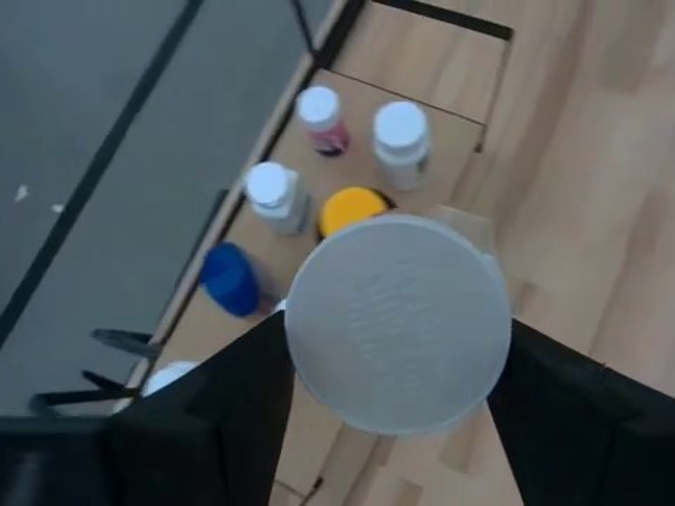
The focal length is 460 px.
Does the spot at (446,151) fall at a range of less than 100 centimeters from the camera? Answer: yes
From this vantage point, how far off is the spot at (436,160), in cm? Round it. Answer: 47
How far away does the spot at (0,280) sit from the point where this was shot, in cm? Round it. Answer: 160
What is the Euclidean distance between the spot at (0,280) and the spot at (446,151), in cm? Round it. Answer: 172
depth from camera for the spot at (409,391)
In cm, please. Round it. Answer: 9
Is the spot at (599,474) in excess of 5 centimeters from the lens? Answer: yes
